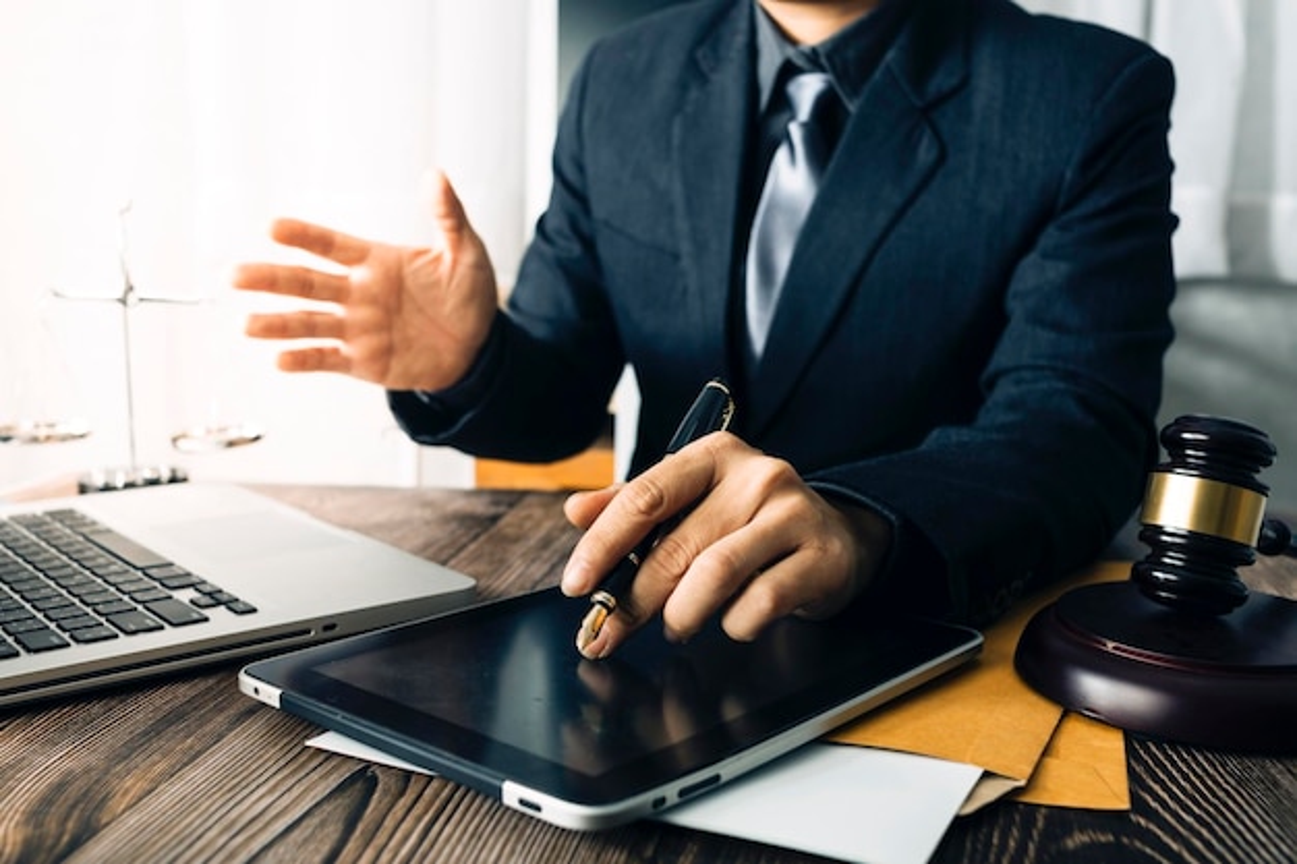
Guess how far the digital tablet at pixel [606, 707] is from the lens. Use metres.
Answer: Approx. 0.669 m
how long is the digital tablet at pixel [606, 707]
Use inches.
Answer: Approx. 10.7 in
